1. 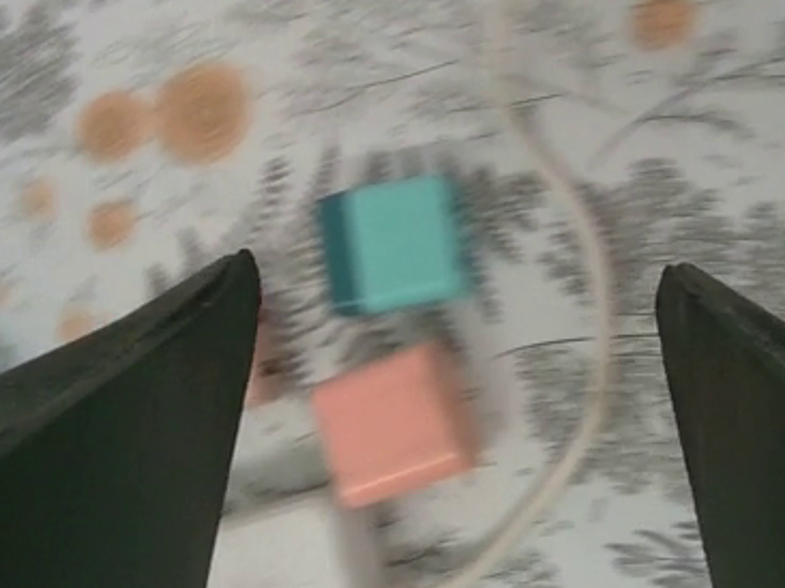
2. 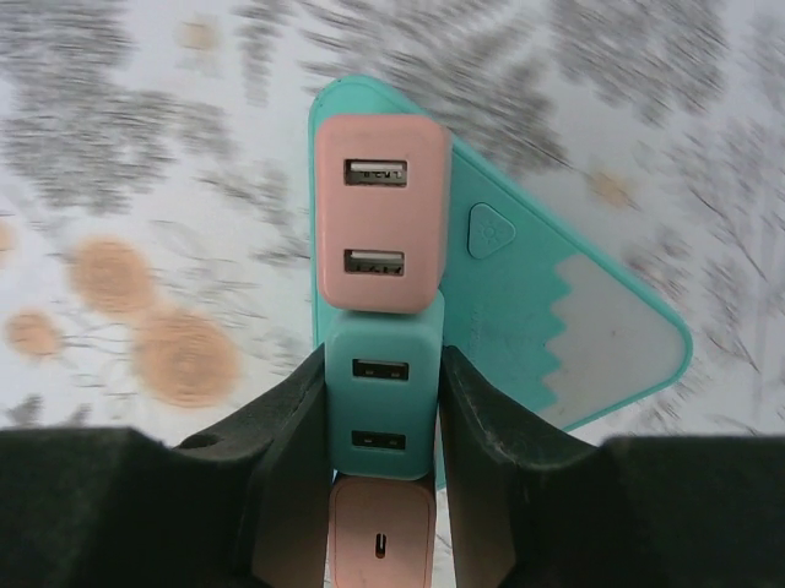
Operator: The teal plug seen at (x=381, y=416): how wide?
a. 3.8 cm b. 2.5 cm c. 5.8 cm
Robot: b. 2.5 cm
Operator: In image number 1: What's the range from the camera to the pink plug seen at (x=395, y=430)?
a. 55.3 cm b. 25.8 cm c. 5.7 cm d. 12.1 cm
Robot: b. 25.8 cm
